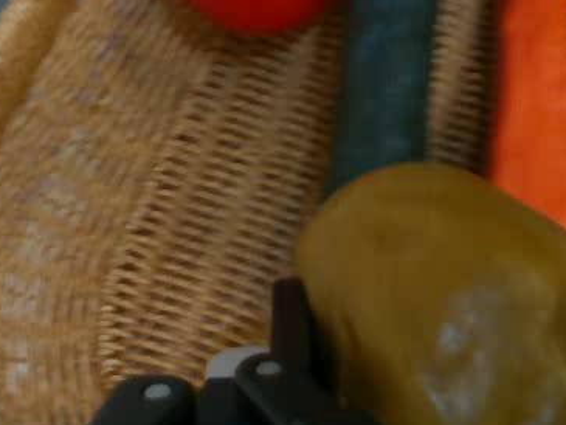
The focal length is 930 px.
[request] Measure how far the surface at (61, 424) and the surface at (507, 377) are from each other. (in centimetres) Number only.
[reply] 23.1
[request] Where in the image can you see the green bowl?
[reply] green bowl not found
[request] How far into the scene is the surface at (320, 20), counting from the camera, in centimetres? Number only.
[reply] 38.8
